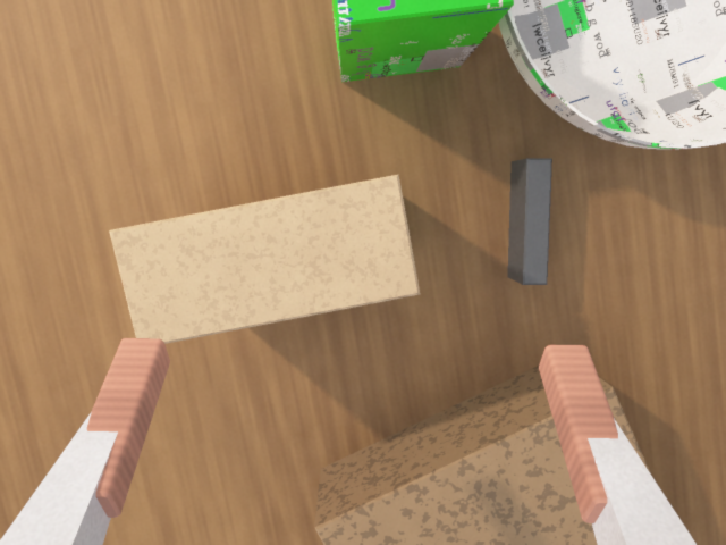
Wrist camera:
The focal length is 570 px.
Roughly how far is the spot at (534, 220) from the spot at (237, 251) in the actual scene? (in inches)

5.2 in

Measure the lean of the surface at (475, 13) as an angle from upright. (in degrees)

1 deg

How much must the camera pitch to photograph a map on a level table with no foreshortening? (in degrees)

8 deg

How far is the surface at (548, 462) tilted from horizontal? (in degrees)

0 deg

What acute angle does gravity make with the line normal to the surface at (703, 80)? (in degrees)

37 deg

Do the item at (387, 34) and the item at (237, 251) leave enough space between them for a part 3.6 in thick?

No

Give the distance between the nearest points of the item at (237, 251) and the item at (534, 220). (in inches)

2.1 in

